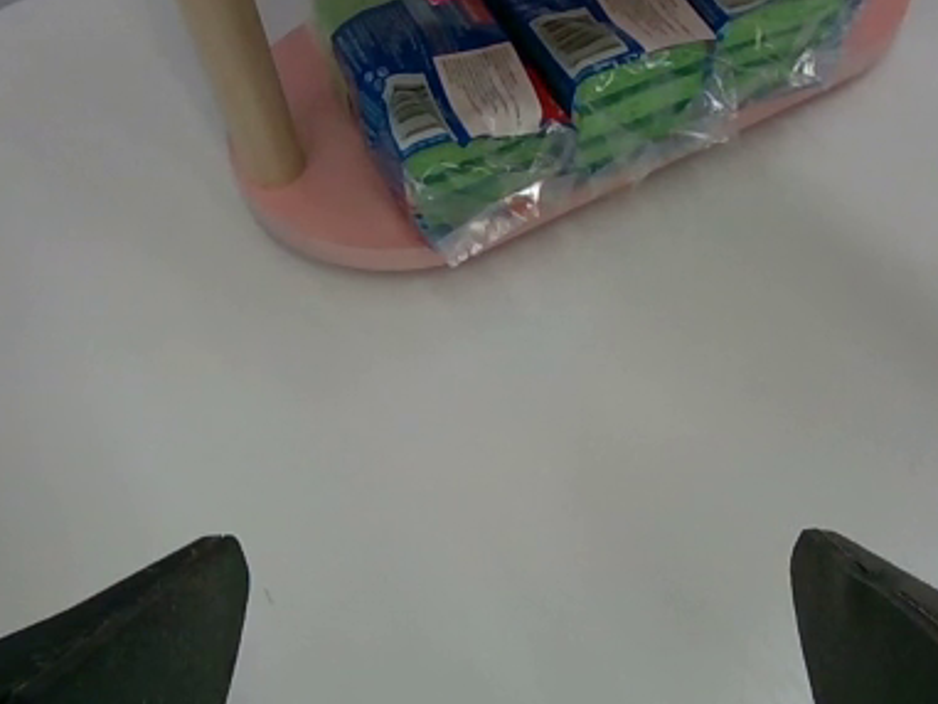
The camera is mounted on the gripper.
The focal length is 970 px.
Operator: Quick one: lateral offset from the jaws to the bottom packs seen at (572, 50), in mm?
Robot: right by 23 millimetres
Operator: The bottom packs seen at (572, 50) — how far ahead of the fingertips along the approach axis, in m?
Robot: roughly 0.309 metres
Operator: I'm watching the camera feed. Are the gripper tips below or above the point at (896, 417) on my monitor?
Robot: below
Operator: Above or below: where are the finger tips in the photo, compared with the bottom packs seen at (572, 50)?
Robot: below
